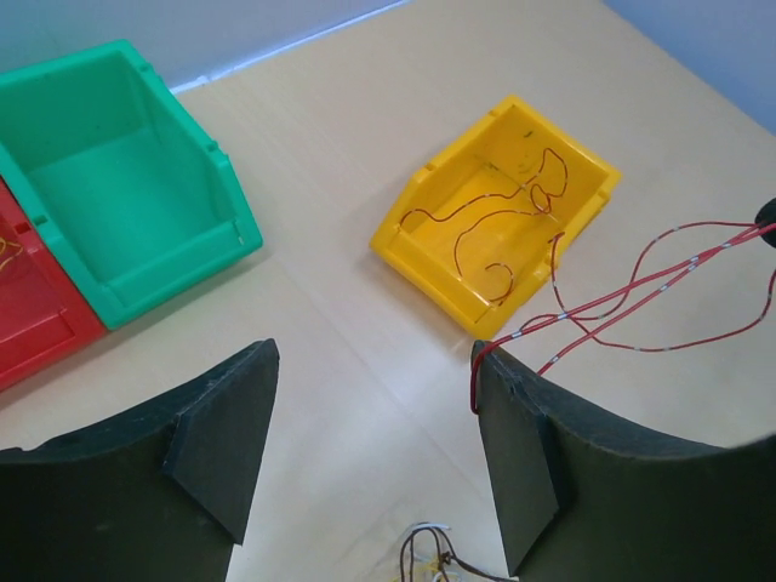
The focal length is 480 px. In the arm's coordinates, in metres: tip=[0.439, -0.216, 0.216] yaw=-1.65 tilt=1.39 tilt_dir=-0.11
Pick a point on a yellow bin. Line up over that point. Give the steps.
Yellow bin: pixel (469, 229)
Where the gripper would land: (337, 461)
Error right in the image ~ 0.103 m
Error up in the image ~ 0.190 m
Image right, in the arm's axes = (cos(yaw), sin(yaw)) = (cos(-1.65), sin(-1.65)) = (-0.079, -0.997)
Image up, in the arm's axes = (-sin(yaw), cos(yaw)) = (0.997, -0.079)
Move = error right * image right + error up * image up = 0.103 * (-0.079, -0.997) + 0.190 * (0.997, -0.079) = (0.181, -0.118) m
Goal = tip + move = (0.439, -0.216) + (0.181, -0.118) = (0.620, -0.334) m
Distance to move = sqrt(0.181**2 + (-0.118)**2) = 0.216 m
Lined up already (within 0.02 m)? 0.216 >= 0.02, so no
